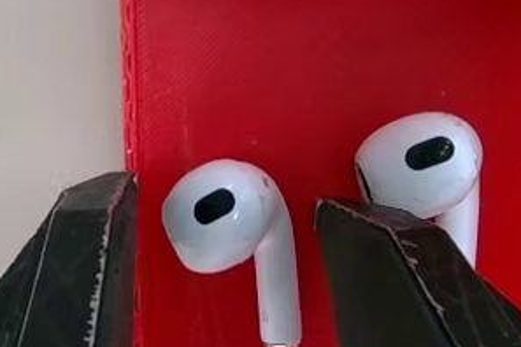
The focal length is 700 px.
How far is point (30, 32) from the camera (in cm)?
10.5
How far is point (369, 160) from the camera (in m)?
0.098
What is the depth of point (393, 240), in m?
0.078
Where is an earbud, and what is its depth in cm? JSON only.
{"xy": [227, 214], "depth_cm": 9.5}
